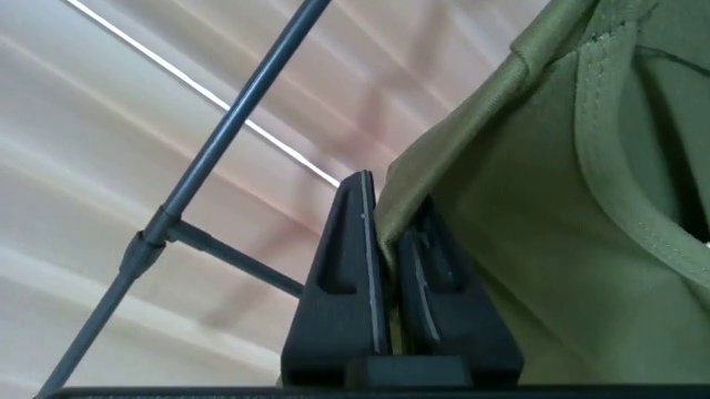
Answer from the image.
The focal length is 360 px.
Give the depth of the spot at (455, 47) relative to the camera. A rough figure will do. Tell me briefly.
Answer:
From the lens, the spot at (455, 47) is about 69 cm away.
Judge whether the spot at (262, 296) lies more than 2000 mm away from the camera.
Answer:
no
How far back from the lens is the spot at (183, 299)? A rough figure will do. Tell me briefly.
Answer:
Along the camera's viewing axis, the spot at (183, 299) is 70 cm out.
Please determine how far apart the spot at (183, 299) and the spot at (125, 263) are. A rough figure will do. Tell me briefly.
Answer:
Straight-line distance, the spot at (183, 299) to the spot at (125, 263): 33 cm.
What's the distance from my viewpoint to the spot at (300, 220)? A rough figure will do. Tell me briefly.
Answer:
The depth of the spot at (300, 220) is 76 cm.
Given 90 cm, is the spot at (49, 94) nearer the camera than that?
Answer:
yes
